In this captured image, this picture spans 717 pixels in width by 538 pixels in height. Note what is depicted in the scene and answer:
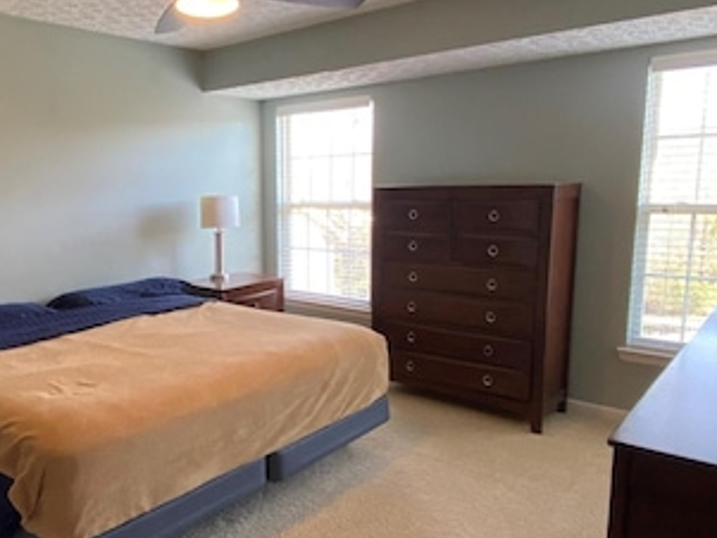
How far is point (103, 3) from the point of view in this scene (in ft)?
10.8

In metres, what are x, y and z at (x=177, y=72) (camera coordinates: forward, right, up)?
(4.56, -1.41, 1.49)

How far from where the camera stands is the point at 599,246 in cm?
404

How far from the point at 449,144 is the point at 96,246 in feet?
8.45

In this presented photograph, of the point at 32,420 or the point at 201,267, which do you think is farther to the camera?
the point at 201,267

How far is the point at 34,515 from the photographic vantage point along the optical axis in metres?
1.82

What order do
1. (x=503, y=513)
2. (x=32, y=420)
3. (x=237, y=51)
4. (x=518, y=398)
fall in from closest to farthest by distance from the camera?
(x=32, y=420)
(x=503, y=513)
(x=518, y=398)
(x=237, y=51)

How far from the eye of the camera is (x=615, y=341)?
4.04 m

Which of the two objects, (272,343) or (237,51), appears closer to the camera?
(272,343)

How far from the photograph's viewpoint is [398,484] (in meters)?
3.07

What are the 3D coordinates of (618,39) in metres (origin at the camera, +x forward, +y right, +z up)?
(3.55, 1.31, 1.20)

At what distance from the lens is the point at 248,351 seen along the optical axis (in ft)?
9.13

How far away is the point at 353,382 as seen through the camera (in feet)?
10.2

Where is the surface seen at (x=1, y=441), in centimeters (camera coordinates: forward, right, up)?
(193, -124, -60)

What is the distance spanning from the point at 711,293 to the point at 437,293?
1458mm

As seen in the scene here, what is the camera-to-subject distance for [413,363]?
4.17m

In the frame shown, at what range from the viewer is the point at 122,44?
13.6ft

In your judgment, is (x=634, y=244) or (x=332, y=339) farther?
(x=634, y=244)

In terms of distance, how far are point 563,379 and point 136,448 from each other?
9.68 ft

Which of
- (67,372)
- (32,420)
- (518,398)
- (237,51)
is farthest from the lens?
(237,51)

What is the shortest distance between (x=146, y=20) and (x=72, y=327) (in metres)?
1.97

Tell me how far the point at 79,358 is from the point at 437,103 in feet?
9.88

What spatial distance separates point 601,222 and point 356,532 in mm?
2431
